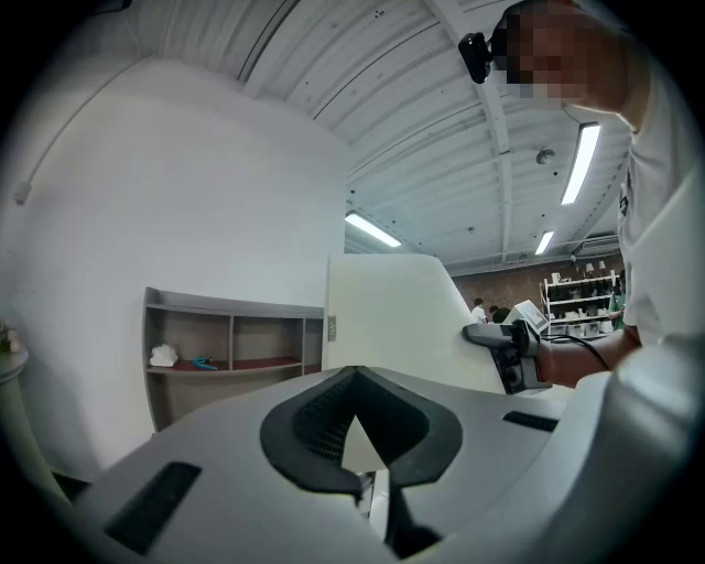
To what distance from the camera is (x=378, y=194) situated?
7.278ft

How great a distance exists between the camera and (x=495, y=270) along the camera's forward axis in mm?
4340

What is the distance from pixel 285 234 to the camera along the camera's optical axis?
0.87 metres

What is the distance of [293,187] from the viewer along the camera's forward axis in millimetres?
936

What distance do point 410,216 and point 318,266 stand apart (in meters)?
2.36

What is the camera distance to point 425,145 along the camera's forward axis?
1.38m

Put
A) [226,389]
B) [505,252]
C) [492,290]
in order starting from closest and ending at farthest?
[226,389] → [505,252] → [492,290]

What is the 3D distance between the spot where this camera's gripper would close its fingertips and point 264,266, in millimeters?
806

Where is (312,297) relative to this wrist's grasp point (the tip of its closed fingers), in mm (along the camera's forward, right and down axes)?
(834, -242, 44)

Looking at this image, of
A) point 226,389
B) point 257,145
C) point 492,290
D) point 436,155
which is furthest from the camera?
point 492,290

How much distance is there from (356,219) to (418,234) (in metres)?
1.92

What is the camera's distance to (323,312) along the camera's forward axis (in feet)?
3.22

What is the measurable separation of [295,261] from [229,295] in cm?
38.7

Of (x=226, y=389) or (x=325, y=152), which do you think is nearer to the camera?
(x=226, y=389)

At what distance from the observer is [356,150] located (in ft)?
4.95

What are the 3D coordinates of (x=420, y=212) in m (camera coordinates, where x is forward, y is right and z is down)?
(2.590, 1.147, -1.178)

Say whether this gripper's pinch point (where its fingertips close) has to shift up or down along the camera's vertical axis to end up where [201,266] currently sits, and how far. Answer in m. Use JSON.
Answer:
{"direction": "up", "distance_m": 0.118}

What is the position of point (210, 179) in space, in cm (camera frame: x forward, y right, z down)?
(59.1, -69.6, -50.4)

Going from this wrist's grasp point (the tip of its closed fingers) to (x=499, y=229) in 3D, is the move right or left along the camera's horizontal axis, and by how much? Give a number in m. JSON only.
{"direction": "right", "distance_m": 3.089}

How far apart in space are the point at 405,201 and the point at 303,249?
2.06 m

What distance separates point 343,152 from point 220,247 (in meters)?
1.39

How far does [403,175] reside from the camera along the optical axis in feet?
6.01

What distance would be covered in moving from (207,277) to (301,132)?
1.25m

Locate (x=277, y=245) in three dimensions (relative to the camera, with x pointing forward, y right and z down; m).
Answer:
(0.829, -0.402, -0.193)

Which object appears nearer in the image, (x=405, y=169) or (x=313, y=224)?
(x=313, y=224)

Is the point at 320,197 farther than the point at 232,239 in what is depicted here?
Yes

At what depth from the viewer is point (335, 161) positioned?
125.5cm
